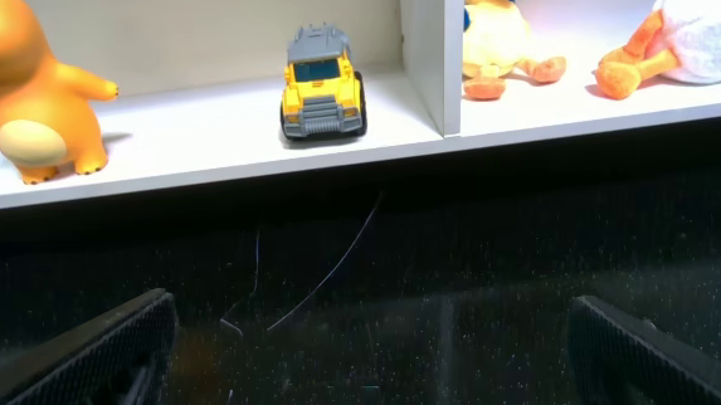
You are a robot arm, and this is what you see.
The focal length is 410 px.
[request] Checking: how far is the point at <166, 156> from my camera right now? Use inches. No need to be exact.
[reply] About 12 in
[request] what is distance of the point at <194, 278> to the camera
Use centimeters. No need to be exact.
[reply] About 34 cm
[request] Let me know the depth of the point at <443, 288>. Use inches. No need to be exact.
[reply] About 12 in
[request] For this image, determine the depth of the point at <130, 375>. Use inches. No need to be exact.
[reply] About 3 in
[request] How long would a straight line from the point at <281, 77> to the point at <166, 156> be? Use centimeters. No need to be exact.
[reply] About 18 cm
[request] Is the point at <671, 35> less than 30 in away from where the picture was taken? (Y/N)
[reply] Y
